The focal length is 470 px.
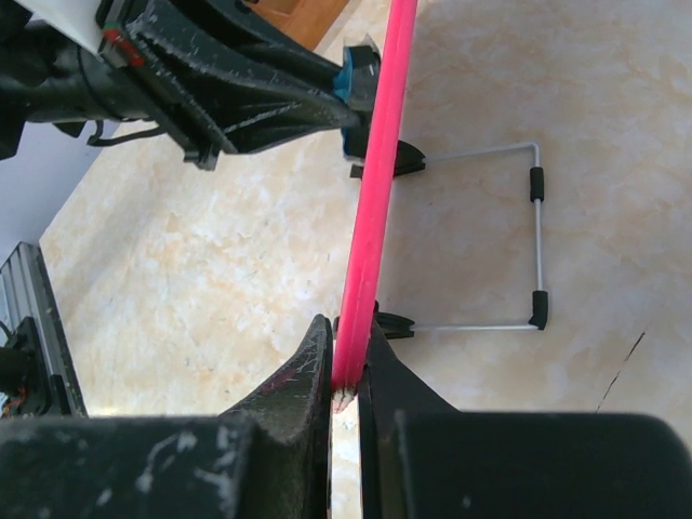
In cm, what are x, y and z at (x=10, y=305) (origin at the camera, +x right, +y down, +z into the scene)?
(-58.3, 8.0, 82.7)

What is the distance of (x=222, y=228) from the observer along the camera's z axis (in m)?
0.565

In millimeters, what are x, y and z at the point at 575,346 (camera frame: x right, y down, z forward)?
(153, 58, 304)

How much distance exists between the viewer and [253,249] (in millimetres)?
521

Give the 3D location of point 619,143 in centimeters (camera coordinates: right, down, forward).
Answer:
(20.0, -8.5, 33.2)

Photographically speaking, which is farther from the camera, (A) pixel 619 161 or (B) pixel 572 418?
(A) pixel 619 161

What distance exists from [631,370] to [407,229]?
204 mm

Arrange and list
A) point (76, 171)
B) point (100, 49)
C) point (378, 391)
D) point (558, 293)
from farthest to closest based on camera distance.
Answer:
point (76, 171) > point (558, 293) > point (100, 49) > point (378, 391)

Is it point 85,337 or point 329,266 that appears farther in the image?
point 85,337

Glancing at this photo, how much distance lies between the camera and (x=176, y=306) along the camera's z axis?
564mm

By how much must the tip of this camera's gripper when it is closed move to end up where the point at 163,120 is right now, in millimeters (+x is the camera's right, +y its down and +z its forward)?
(-99, -96, 104)

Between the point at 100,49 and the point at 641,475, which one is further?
the point at 100,49

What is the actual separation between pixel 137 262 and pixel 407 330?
0.436 metres

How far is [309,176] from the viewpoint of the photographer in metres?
0.508

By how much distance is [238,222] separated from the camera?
552mm

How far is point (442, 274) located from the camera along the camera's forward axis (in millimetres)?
379

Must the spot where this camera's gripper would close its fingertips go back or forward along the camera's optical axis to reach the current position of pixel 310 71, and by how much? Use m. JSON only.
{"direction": "forward", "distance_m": 0.112}

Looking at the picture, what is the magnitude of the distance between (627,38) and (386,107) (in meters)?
0.361

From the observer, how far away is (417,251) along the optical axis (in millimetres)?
399

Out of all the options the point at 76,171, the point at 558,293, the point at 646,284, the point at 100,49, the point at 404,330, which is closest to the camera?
the point at 100,49

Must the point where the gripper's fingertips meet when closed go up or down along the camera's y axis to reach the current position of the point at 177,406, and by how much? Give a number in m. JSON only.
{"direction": "down", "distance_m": 0.136}

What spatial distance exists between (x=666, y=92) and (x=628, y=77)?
0.031m

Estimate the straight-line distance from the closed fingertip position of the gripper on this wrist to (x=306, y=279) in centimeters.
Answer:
31.5

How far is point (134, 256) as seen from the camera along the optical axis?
2.156 feet

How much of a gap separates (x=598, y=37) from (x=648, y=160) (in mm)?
123

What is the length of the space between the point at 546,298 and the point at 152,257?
1.648 feet

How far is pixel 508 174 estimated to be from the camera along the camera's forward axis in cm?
37.4
